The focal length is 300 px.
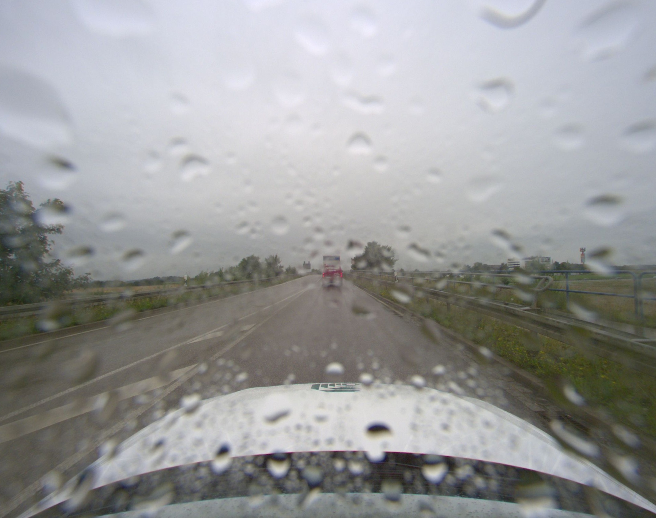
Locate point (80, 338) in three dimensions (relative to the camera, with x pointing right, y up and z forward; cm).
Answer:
(-638, -202, 765)

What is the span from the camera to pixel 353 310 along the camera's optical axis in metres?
10.9

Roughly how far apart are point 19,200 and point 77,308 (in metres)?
5.19

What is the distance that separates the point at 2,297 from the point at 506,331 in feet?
51.8

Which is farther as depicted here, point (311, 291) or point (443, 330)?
point (311, 291)

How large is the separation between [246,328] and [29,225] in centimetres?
1040

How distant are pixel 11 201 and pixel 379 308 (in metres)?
14.6

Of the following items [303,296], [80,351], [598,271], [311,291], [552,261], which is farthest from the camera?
[311,291]

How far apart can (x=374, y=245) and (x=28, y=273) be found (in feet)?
185

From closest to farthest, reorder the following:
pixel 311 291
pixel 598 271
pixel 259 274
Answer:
pixel 598 271
pixel 311 291
pixel 259 274

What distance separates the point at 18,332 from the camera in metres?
7.31

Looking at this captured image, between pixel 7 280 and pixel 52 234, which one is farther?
pixel 52 234

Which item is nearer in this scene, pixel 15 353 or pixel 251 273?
pixel 15 353

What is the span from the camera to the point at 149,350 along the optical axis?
591 centimetres

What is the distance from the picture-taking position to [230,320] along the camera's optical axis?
30.3ft

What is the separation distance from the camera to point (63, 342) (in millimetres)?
7154

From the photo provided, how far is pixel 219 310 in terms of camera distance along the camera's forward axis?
39.3 ft

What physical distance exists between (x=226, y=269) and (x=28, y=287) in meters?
26.7

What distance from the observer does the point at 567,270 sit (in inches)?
346

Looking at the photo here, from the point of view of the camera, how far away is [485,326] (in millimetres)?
6729

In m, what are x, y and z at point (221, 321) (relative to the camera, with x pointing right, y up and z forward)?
(-3.38, -1.97, 9.40)

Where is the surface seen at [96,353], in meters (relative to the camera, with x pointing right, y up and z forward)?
(-4.61, -1.87, 5.90)

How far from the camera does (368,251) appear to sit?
6337 cm
